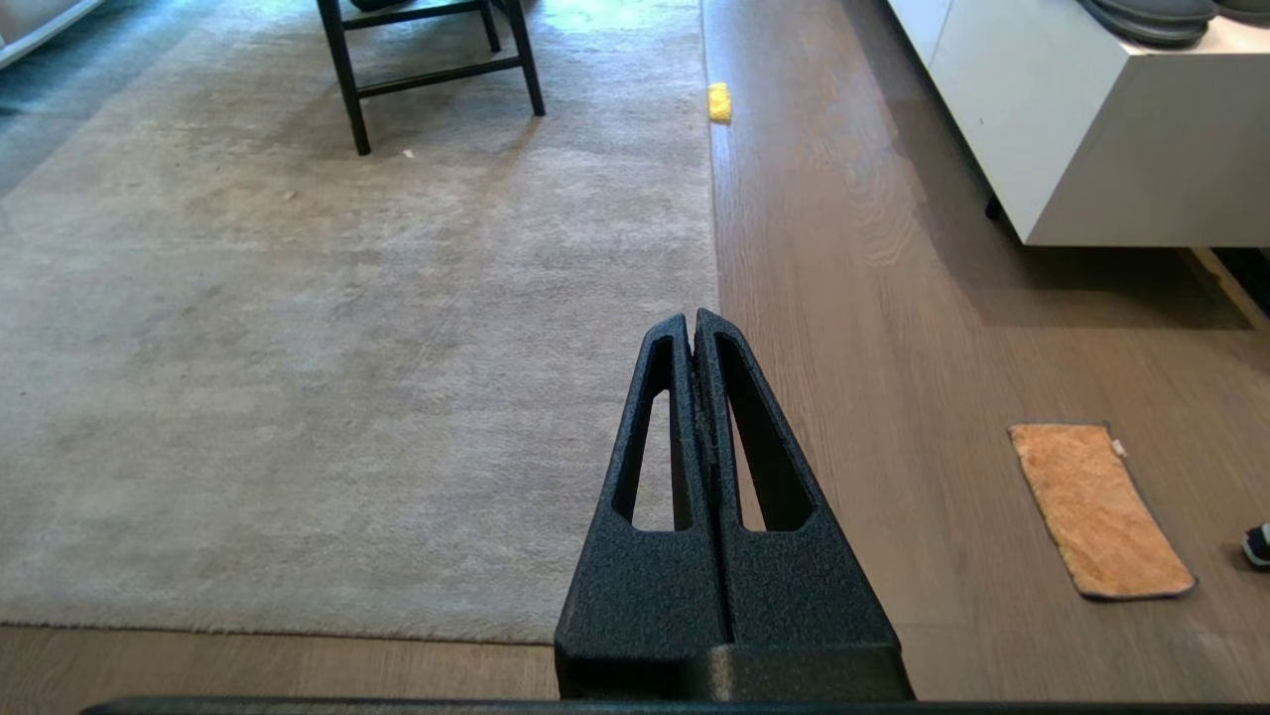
max dimension of the cloth located at 1096,509 (cm): 24.4
camera range to the cloth located at 1096,509 (cm): 81.9
